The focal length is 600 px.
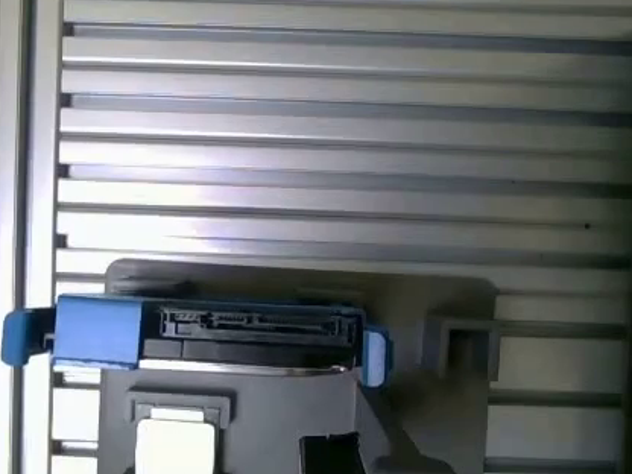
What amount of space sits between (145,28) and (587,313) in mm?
305

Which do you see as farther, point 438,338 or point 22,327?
point 438,338

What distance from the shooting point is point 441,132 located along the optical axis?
0.353 metres

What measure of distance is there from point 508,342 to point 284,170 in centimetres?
16.2

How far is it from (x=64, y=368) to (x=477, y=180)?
26.1cm

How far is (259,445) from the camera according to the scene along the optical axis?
32.8cm

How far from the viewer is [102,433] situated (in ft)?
1.070

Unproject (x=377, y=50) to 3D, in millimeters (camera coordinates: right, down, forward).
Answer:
(35, -106, 354)

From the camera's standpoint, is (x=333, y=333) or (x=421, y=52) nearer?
(x=333, y=333)

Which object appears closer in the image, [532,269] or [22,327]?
[22,327]

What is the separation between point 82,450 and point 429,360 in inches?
8.07

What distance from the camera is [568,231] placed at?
0.356 metres

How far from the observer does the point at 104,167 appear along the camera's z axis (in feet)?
1.137

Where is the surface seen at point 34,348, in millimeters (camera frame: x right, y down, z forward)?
(-87, 34, 178)

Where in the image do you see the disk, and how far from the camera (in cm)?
(236,321), 18.8 cm

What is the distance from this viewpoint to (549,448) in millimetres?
349

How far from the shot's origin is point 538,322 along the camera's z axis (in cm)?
35.2

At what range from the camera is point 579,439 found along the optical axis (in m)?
0.351
